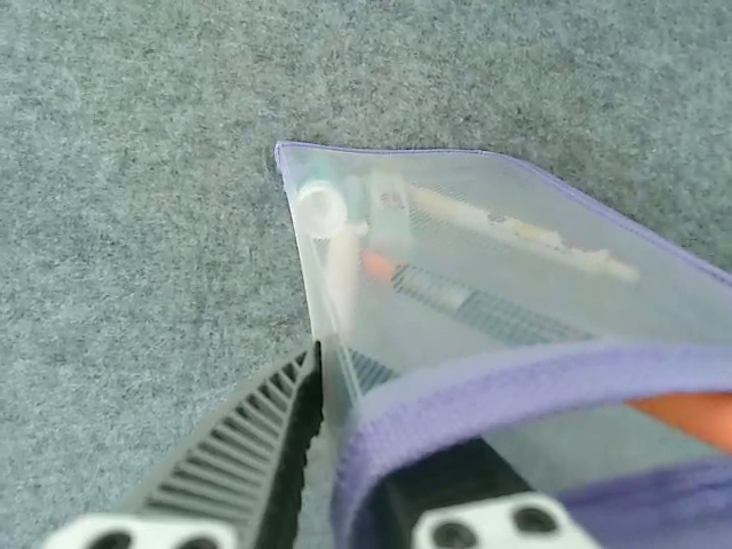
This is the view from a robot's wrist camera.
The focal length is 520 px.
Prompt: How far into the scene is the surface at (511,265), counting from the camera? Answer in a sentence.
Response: It's roughly 23.3 centimeters from the lens.

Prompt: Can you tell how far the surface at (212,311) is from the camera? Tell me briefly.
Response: Approximately 26.5 centimeters.

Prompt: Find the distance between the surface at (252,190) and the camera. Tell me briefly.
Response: Looks like 27.0 centimeters.

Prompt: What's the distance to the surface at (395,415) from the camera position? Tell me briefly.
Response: About 9.3 centimeters.

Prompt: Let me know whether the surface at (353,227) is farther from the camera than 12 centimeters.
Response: Yes

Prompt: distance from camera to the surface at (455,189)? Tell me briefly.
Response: About 25.5 centimeters from the camera.

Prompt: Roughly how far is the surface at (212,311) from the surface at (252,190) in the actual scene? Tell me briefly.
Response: Roughly 6.6 centimeters.

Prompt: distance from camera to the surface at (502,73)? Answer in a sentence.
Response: The surface at (502,73) sits about 28.6 centimeters away.

